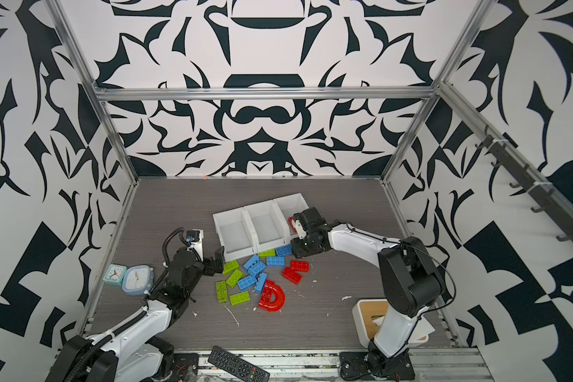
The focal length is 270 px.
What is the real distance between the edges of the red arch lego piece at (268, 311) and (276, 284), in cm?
9.1
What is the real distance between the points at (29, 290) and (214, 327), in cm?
50.7
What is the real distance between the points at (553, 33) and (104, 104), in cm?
127.8
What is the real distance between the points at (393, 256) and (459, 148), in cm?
60.3
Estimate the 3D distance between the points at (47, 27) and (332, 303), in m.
1.19
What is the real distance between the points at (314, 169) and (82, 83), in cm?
97.6
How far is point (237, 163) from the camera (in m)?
1.23
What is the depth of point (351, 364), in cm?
75.8
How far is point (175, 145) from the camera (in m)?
1.15
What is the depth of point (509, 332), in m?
0.69
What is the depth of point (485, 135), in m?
0.71
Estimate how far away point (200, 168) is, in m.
1.24
